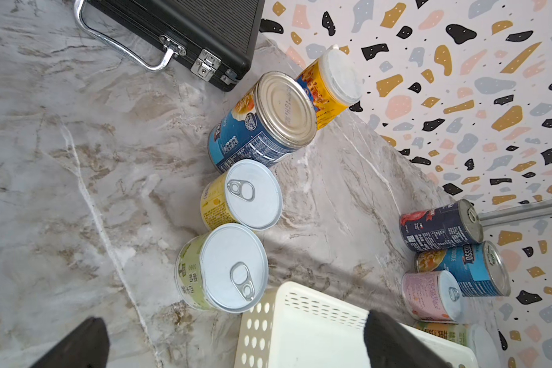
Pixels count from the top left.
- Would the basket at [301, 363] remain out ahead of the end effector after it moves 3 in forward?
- yes
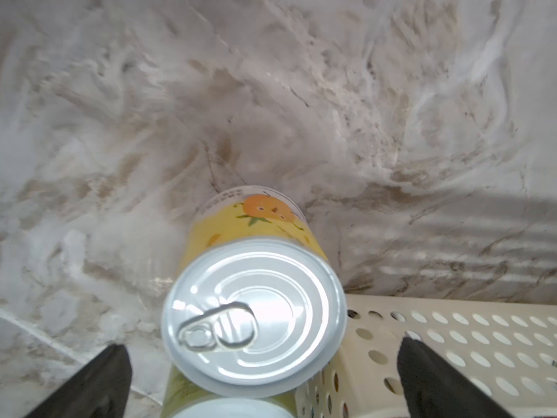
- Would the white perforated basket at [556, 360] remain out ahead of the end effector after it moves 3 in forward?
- no
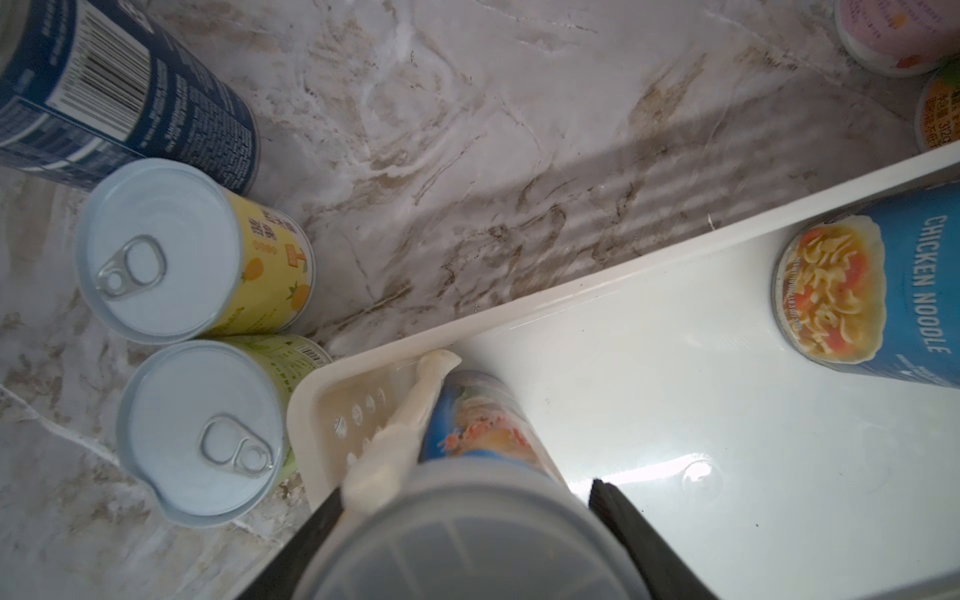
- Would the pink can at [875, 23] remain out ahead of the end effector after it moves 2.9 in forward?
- yes
